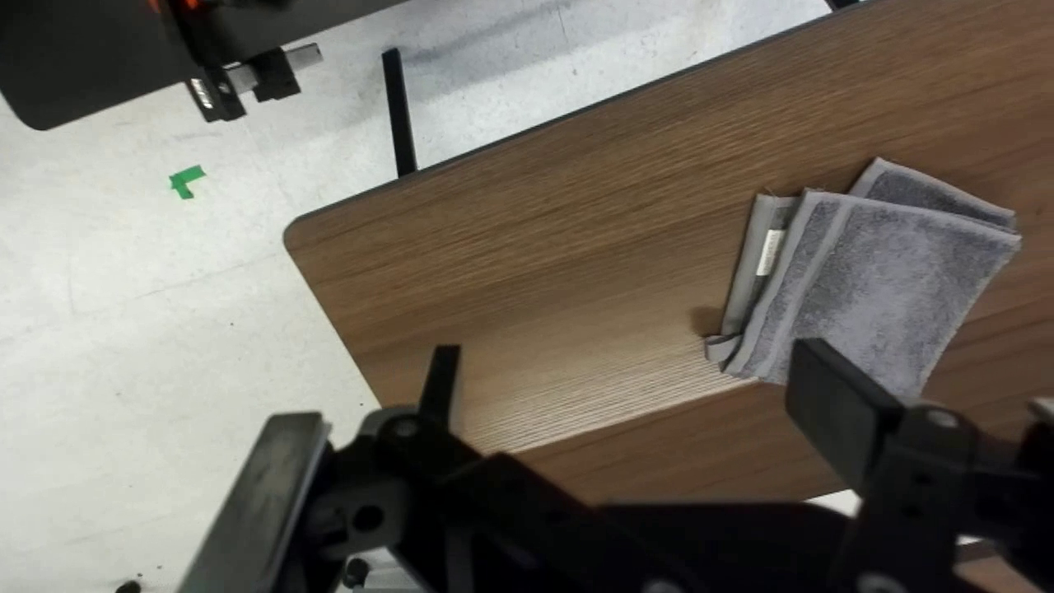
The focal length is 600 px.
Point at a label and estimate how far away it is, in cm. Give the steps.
Pixel: (774, 237)
Opposite edges: (762, 275), (777, 230)
Size in pixels = sqrt((777 - 762)^2 + (275 - 230)^2) = 47 px
Actual size ≈ 4.0 cm
Distance from the camera = focal length * actual size / size in pixels = 600 * 4.0 / 47 = 51.1 cm
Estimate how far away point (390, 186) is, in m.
0.49
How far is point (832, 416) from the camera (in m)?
0.14
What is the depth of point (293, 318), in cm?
142.5
